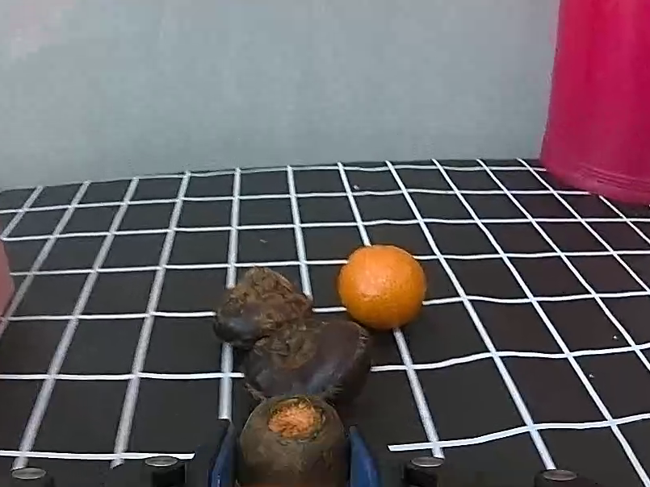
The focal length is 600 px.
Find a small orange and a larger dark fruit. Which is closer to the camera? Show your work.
Small orange: at (381, 278), depth ≈ 26.7 cm
Larger dark fruit: at (291, 472), depth ≈ 12.9 cm
Compare the depths: 12.9 < 26.7
Answer: larger dark fruit
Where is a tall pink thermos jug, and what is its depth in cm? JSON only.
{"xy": [641, 16], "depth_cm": 35.4}
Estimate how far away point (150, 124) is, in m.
0.48
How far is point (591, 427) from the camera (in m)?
0.22
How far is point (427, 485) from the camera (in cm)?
9.8
